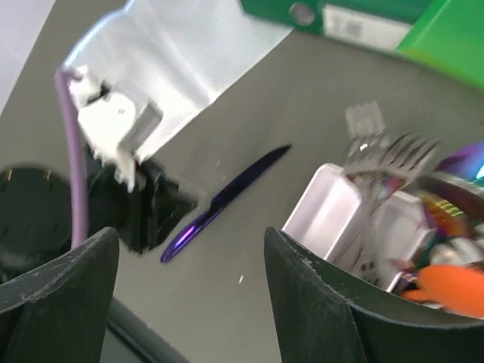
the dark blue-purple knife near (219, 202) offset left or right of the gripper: 2.9 cm to the right
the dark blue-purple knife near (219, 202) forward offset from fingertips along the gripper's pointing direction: 19.1 cm
